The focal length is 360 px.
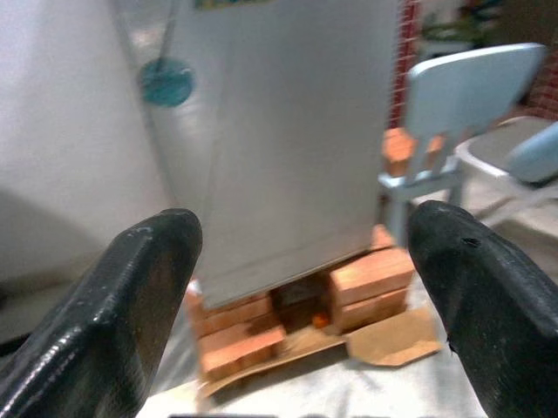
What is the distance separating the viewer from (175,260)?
82 mm

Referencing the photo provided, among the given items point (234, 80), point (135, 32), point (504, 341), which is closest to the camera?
point (504, 341)

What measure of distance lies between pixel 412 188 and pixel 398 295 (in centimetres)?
30.1

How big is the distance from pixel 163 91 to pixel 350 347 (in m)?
0.70

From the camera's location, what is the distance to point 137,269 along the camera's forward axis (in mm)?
66

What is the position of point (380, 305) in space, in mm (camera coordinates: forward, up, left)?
(898, -247, -251)

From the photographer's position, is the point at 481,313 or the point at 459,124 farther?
the point at 459,124

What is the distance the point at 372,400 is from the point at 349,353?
0.387 feet

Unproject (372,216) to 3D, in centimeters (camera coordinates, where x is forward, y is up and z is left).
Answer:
(84.5, -2.0, -21.7)

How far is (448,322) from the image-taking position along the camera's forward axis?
0.272ft

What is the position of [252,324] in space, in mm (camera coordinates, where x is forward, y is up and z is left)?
(905, -298, 75)

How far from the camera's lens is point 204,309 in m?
0.84

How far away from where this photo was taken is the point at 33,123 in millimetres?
884

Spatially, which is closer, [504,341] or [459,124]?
[504,341]

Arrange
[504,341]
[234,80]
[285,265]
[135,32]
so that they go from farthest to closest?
[285,265], [234,80], [135,32], [504,341]

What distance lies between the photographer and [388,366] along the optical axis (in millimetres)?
868

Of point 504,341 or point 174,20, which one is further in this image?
point 174,20

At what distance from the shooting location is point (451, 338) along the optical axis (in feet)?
0.27

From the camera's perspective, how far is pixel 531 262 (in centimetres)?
6.7

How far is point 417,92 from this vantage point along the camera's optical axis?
77.5cm

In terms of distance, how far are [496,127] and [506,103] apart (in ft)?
0.24

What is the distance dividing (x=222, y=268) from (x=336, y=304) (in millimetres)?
329

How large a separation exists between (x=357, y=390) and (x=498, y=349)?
34.42 inches
